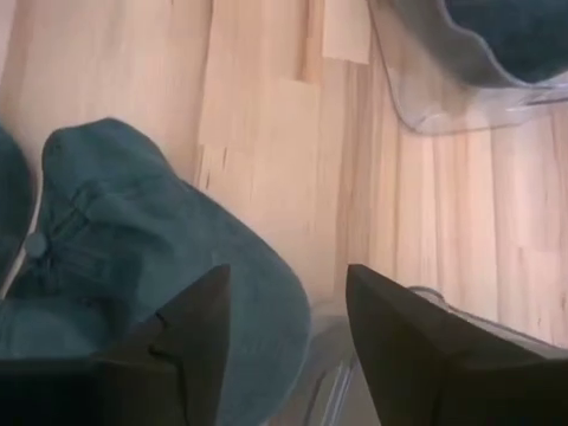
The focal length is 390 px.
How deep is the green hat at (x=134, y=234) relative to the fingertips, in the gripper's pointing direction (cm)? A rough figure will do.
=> about 10 centimetres
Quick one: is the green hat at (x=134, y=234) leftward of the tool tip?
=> yes
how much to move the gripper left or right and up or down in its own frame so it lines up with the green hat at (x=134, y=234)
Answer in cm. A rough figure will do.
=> left by 8 centimetres, down by 3 centimetres
